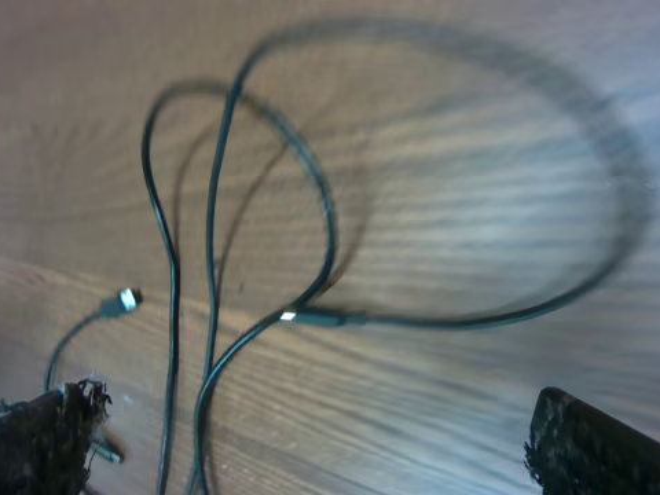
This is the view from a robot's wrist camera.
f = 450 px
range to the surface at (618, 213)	17.5 centimetres
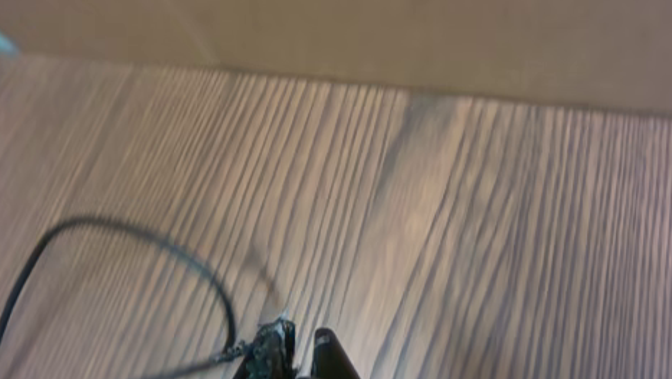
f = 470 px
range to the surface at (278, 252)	25.7 centimetres
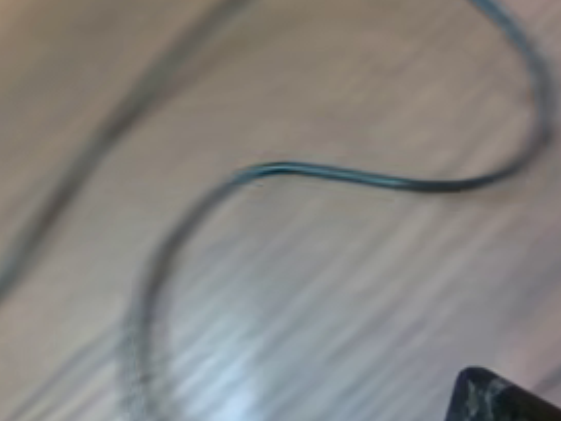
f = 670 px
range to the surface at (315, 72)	31.4 centimetres
